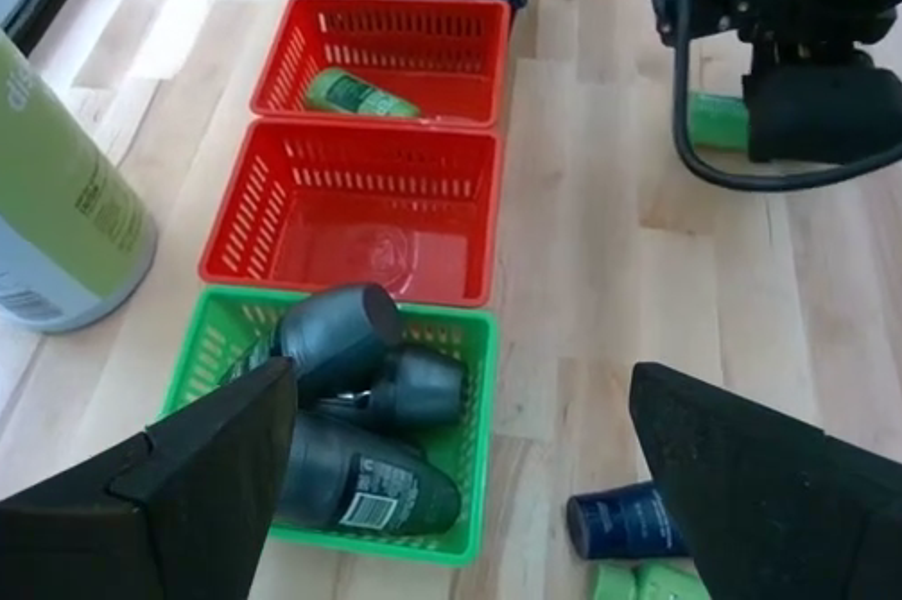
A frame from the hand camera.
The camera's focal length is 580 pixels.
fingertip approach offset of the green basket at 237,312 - 7 in
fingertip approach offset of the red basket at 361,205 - 11 in
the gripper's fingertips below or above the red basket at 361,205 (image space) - below
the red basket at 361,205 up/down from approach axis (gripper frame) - down by 1 in
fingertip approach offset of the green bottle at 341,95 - 12 in
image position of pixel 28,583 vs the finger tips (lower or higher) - lower
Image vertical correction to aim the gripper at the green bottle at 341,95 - up
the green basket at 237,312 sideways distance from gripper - left by 4 in
